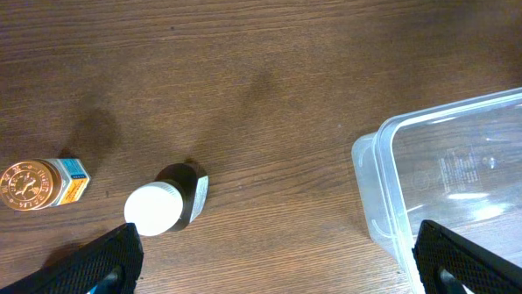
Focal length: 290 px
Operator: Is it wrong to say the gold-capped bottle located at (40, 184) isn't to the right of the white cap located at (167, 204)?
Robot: No
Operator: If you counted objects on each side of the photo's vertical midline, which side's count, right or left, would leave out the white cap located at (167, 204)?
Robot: Right
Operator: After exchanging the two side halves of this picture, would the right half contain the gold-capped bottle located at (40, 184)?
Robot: Yes
